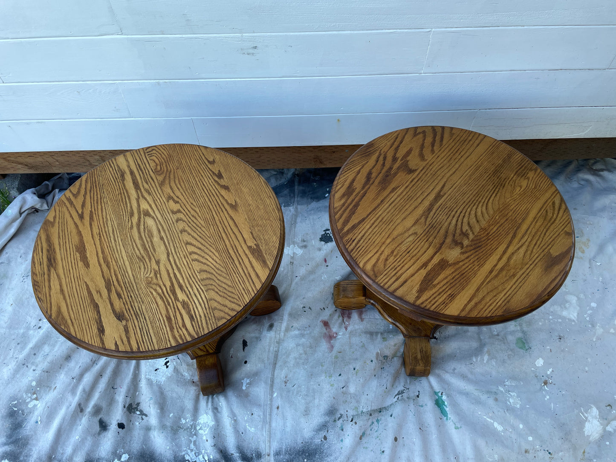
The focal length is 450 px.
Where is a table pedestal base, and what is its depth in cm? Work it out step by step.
Pixel: (214, 348)
Endpoints: (199, 384), (276, 287)
Size in pixels = sqrt((276 - 199)^2 + (384 - 287)^2) = 124 px
True size: about 35.7 cm
Distance from the camera = focal length * true size / size in pixels = 450 * 35.7 / 124 = 129.6 cm
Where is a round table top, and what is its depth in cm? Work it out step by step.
Pixel: (157, 251)
Endpoints: (39, 301), (277, 201)
Size in pixels = sqrt((277 - 39)^2 + (301 - 201)^2) = 258 px
True size: about 59.4 cm
Distance from the camera = focal length * true size / size in pixels = 450 * 59.4 / 258 = 103.6 cm
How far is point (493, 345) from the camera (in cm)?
142.2
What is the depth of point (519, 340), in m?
1.427
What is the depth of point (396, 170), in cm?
114.3
